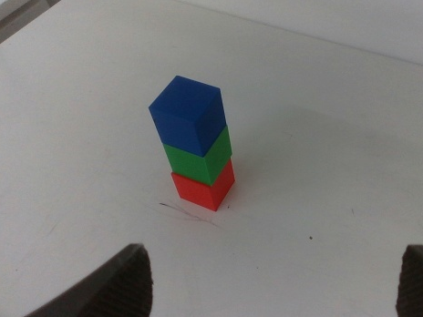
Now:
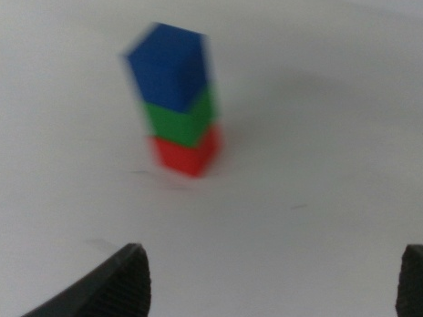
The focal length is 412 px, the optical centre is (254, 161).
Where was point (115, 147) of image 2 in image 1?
[138, 181]
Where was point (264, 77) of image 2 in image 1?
[274, 110]
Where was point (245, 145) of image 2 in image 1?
[258, 176]
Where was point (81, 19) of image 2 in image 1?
[103, 58]
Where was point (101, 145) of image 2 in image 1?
[125, 179]
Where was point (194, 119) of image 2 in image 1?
[211, 160]
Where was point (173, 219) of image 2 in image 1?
[193, 249]
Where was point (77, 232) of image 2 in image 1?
hidden
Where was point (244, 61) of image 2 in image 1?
[255, 94]
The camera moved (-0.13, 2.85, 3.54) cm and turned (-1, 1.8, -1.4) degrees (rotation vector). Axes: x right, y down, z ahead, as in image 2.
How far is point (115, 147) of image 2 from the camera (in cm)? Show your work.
In image 1: (138, 181)
Lens distortion: small
Corrected for the turn = (138, 181) rotated by (1, -1.8, 1.4) degrees = (124, 171)
Shift in y = 171 - 147 = 24 px
Pixels from centre = 171 - 161 = 10 px
Depth = (focal length · move down - pixels from centre · move ahead) / shift = (412 · 2.85 - 10 · 3.54) / 24 = (1174.2 - 35.4) / 24 = 1138.8 / 24 = 47.4 cm
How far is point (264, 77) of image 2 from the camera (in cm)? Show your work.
In image 1: (274, 110)
Lens distortion: small
Corrected for the turn = (274, 110) rotated by (1, -1.8, 1.4) degrees = (262, 103)
Shift in y = 103 - 77 = 26 px
Pixels from centre = 103 - 161 = -58 px
Depth = (focal length · move down - pixels from centre · move ahead) / shift = (412 · 2.85 - (-58) · 3.54) / 26 = (1174.2 - (-205.32)) / 26 = 1379.52 / 26 = 53.1 cm
